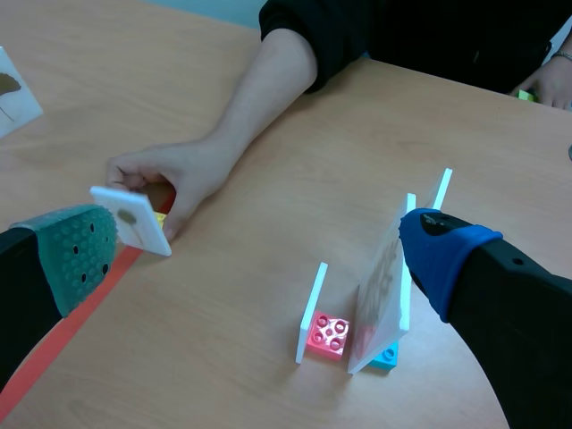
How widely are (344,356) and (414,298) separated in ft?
0.306

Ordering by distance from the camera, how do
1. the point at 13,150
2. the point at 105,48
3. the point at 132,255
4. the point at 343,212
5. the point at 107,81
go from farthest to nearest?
the point at 105,48 → the point at 107,81 → the point at 13,150 → the point at 343,212 → the point at 132,255

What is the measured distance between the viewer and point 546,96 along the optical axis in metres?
0.571

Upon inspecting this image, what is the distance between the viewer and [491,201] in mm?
427

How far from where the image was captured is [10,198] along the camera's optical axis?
41.0cm

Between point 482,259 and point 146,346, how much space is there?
12.43 inches

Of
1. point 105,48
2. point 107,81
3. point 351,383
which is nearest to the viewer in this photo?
point 351,383

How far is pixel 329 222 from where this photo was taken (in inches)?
15.83

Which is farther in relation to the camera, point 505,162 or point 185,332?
point 505,162

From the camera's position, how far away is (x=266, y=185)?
0.431 metres

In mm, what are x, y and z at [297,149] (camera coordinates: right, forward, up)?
(7, 469, 84)

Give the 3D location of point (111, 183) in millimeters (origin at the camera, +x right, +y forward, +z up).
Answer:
(-194, 375, 31)

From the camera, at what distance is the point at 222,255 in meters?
0.374

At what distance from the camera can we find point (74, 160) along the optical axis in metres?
0.449

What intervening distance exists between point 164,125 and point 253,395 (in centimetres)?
37.0

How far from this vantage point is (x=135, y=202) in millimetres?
310

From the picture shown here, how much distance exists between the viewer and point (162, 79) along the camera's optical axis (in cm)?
55.3

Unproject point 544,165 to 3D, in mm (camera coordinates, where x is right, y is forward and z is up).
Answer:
(342, 466, 64)

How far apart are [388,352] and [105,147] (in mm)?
425

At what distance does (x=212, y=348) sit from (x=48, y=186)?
293 millimetres

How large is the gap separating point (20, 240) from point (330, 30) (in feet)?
1.549

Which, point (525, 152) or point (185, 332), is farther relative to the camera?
point (525, 152)

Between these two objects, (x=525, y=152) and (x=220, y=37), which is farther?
(x=220, y=37)
